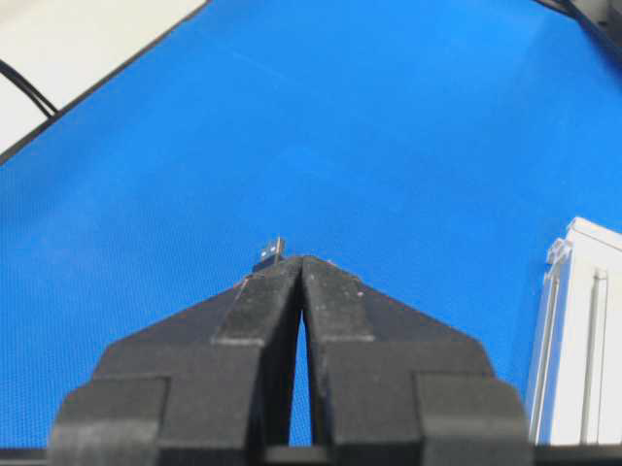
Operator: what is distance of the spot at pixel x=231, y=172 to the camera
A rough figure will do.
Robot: About 36 centimeters from the camera.
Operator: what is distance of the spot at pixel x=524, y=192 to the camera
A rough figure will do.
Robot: It's about 39 centimeters away.
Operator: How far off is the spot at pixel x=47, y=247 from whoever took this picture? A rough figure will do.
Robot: It's about 30 centimeters away.
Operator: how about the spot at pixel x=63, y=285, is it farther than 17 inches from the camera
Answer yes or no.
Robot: no
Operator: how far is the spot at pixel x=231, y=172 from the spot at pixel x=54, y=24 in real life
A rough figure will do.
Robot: About 22 centimeters.
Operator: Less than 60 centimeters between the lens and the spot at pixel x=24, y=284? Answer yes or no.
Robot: yes
